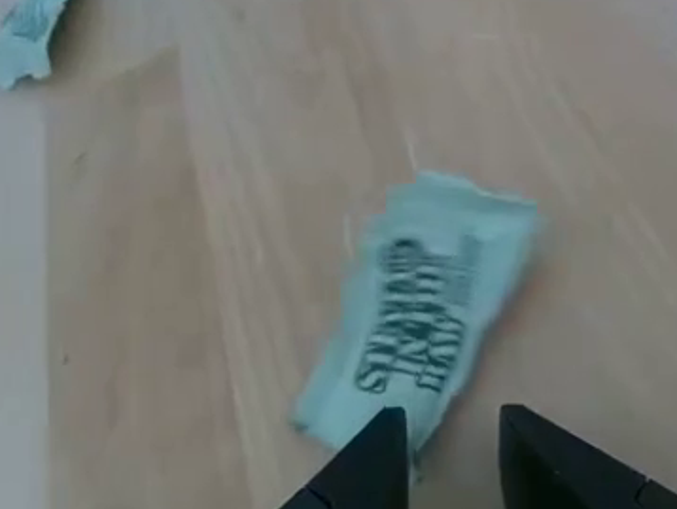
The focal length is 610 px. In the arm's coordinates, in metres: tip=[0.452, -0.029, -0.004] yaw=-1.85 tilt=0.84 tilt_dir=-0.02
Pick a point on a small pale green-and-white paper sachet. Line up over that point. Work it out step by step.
Small pale green-and-white paper sachet: pixel (424, 311)
Going straight down, the gripper lands at: (451, 431)
Error right in the picture ~ -0.003 m
Error up in the picture ~ 0.022 m
Picture right, in the arm's axes = (cos(yaw), sin(yaw)) = (cos(-1.85), sin(-1.85)) = (-0.276, -0.961)
Picture up, in the arm's axes = (-sin(yaw), cos(yaw)) = (0.961, -0.276)
Move = error right * picture right + error up * picture up = -0.003 * (-0.276, -0.961) + 0.022 * (0.961, -0.276) = (0.022, -0.003) m
Target = tip + move = (0.452, -0.029) + (0.022, -0.003) = (0.474, -0.032) m
Length of the move = sqrt(0.022**2 + (-0.003)**2) = 0.022 m
Already lined up (within 0.02 m)? 0.022 >= 0.02, so no
